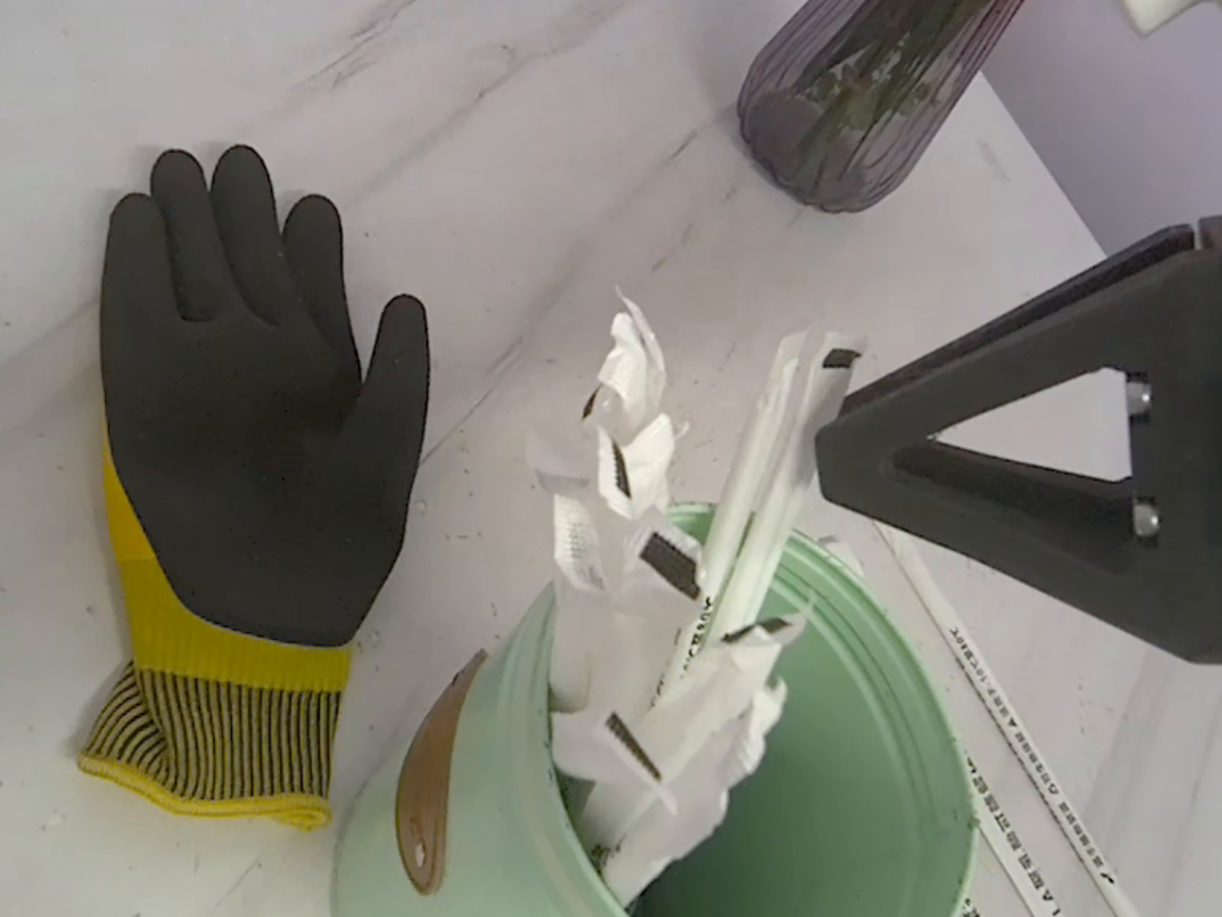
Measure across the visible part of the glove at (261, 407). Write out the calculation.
True size ~ 22.1 cm
Opposite edges: (243, 814), (271, 188)
Size in pixels = sqrt((271 - 243)**2 + (814 - 188)**2) = 627 px
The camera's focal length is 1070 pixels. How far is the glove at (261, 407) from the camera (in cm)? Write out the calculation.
Depth = focal length * true size / size in pixels = 1070 * 22.1 / 627 = 37.7 cm
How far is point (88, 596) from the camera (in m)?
0.341
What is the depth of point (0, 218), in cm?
39.3
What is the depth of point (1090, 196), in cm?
75.0
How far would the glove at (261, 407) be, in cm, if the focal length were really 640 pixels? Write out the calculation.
Depth = focal length * true size / size in pixels = 640 * 22.1 / 627 = 22.6 cm
